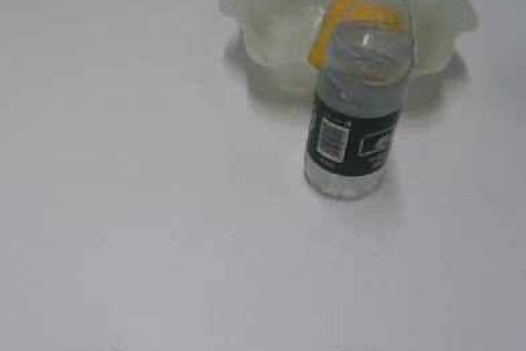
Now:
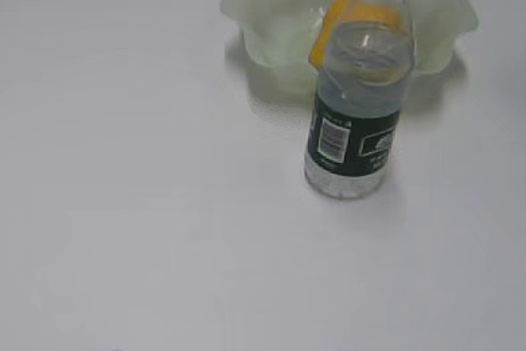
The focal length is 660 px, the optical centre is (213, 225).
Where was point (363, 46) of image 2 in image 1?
[363, 45]
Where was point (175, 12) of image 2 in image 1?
[174, 11]
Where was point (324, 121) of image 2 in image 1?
[324, 121]
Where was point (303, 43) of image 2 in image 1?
[302, 42]
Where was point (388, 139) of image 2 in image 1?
[387, 138]
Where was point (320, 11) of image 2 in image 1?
[320, 10]
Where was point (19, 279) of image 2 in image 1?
[17, 278]
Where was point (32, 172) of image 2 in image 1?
[31, 171]
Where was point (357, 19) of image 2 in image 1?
[356, 18]
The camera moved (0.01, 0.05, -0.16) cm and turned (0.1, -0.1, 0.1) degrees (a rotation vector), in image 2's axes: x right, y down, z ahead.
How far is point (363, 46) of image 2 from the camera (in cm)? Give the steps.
In image 1: (363, 45)
Lens distortion: small
Corrected for the turn = (363, 45) rotated by (-0.1, 0.1, -0.1) degrees = (364, 46)
Parallax in x = 364 - 363 = 1 px, too small to triangulate
Estimated depth ≈ 39.9 cm
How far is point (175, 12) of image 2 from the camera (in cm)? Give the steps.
In image 1: (174, 11)
Lens distortion: small
Corrected for the turn = (174, 11) rotated by (-0.1, 0.1, -0.1) degrees = (175, 12)
Parallax in x = 175 - 175 = 0 px, too small to triangulate
Estimated depth ≈ 64.4 cm
